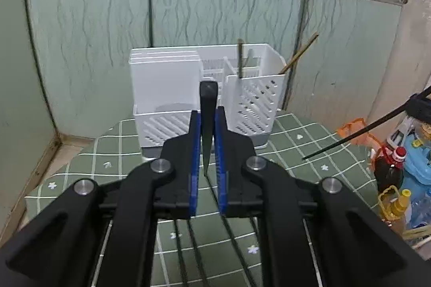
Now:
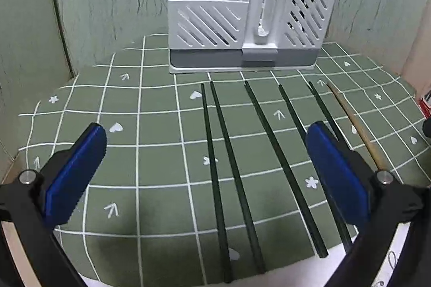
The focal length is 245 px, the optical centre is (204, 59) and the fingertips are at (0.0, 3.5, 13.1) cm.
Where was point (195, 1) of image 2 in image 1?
[157, 113]
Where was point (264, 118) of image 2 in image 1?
[217, 200]
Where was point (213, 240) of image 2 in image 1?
out of view
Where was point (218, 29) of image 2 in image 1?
[178, 131]
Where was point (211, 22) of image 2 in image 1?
[172, 127]
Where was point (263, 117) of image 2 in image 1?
[216, 199]
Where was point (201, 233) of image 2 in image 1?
[171, 285]
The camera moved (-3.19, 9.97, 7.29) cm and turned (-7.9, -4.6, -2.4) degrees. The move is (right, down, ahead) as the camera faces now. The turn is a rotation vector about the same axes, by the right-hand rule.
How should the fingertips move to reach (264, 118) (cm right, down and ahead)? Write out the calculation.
Match in image 1: (217, 200)
Lens distortion: too large to triangulate
Estimated depth ~ 28.1 cm
Right of the camera ~ 7.1 cm
Down from the camera ~ 7.1 cm
From the fingertips = (right, down, depth) - fingertips = (7.1, 7.1, 28.1) - (0.0, 3.5, 13.1) = (7.1, 3.6, 15.0) cm
Between the fingers? no
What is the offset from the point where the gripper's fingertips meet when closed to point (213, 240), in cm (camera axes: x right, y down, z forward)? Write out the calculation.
Match in image 1: out of view, so can't triangulate
Estimated depth ~ 16.2 cm
Right of the camera ~ 0.7 cm
Down from the camera ~ 15.1 cm
From the fingertips = (right, down, depth) - fingertips = (0.7, 15.1, 16.2) - (0.0, 3.5, 13.1) = (0.7, 11.6, 3.1) cm
Between the fingers? no
